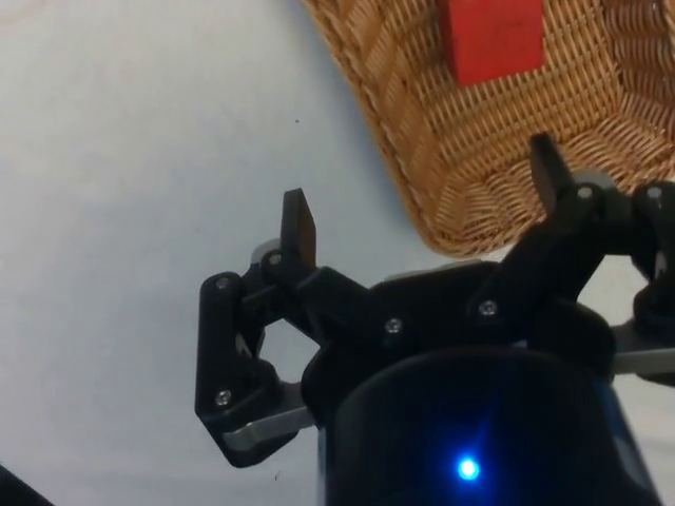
Estimate the extra distance from the camera to the surface at (122, 270) compared with the surface at (210, 94). Report lengths in cm. Tell me briefly.

Just about 8.1 cm.

Estimate the extra distance from the camera to the surface at (22, 151) compared with the cube seen at (490, 38). Report lengths in cm. Tell me briefly.

Just about 9.8 cm.

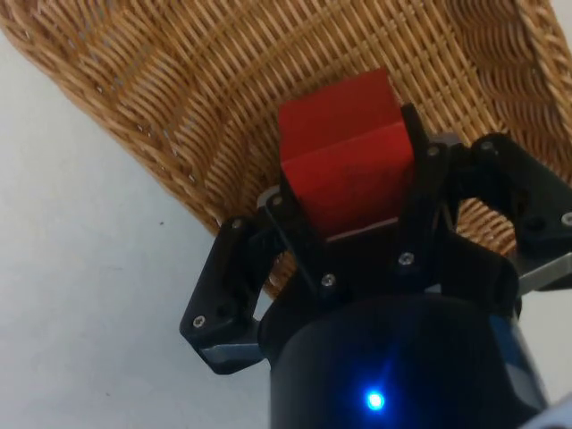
Estimate the extra distance from the camera to the surface at (172, 316) compared with the surface at (317, 63). Report lengths in cm. Tell me briefly.

Just about 11.6 cm.

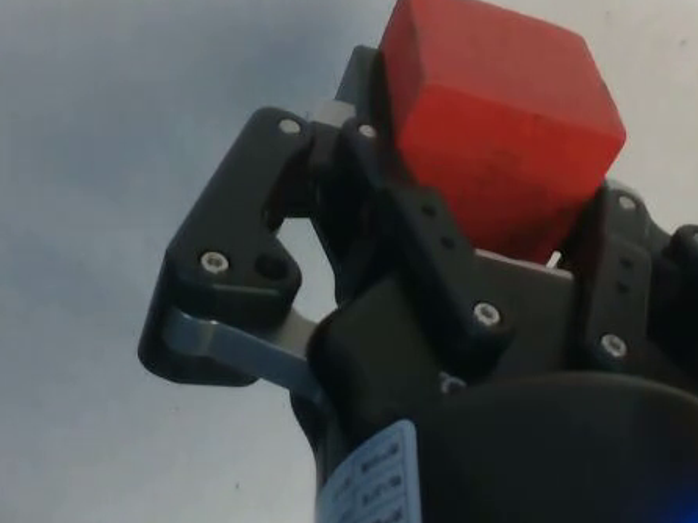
Estimate the extra distance from the camera to the surface at (249, 400) compared with the surface at (318, 30). Report lengths in cm. Tell me briefly.

Just about 13.0 cm.

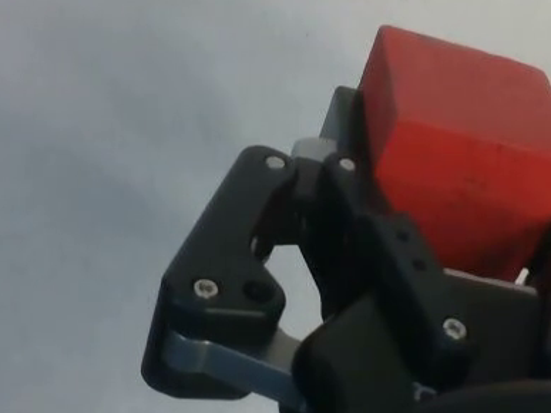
Estimate the extra distance from the camera to the surface at (63, 385) compared with the surface at (59, 131). Report lengths in cm. Tell me briefly.

Just about 11.6 cm.

